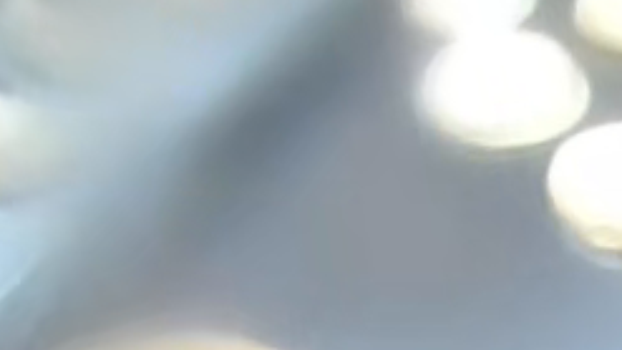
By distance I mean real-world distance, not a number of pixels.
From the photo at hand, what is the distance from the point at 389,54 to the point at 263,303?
0.180 metres

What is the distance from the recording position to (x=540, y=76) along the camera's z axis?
2.696 feet

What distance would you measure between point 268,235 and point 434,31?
0.645 feet

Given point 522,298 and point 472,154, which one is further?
point 472,154

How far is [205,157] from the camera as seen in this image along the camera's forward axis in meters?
0.711

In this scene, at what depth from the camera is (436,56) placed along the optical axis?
810mm

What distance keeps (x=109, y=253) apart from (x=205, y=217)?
0.050 m

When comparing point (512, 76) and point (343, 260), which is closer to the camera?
point (343, 260)

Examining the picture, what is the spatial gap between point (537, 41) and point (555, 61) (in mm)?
16

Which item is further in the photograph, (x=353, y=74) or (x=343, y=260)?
(x=353, y=74)

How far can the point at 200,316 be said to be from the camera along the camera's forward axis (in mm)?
671

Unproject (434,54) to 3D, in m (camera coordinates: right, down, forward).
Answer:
(0.070, -0.068, 0.808)

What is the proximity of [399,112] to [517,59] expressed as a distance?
10.1 cm

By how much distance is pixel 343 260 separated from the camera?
68.9 cm

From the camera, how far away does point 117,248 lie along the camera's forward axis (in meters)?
0.675

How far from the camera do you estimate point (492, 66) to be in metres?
0.816

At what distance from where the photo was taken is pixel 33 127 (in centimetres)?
75.5

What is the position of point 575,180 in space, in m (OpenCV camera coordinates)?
(0.133, 0.003, 0.717)

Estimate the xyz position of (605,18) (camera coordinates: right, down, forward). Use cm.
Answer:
(17.1, -9.1, 83.2)

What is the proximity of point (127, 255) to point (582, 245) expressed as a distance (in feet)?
0.731

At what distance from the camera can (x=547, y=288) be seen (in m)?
0.694
